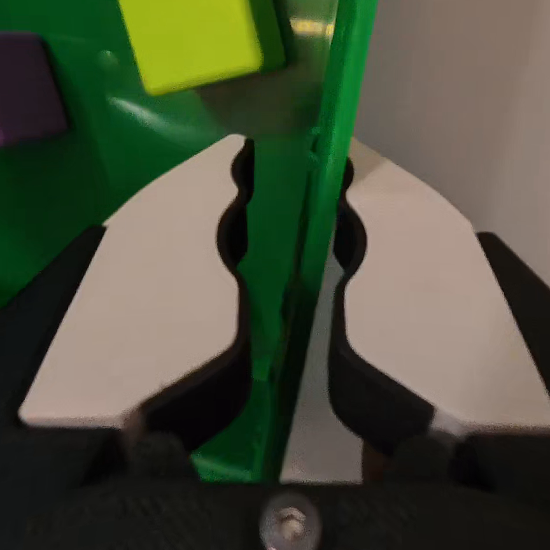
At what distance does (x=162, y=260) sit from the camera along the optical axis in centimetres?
9.0

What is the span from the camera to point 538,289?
0.276 ft

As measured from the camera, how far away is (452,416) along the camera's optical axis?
0.226 feet

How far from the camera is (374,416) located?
0.255ft

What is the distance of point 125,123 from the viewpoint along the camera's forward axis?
0.679 ft

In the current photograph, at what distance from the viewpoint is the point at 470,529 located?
5.6cm

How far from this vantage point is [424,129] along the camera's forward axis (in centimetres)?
18.9

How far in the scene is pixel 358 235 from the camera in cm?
9.7

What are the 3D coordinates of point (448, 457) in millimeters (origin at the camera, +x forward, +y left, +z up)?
(65, -21, -20)

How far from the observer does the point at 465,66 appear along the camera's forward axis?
17.6cm
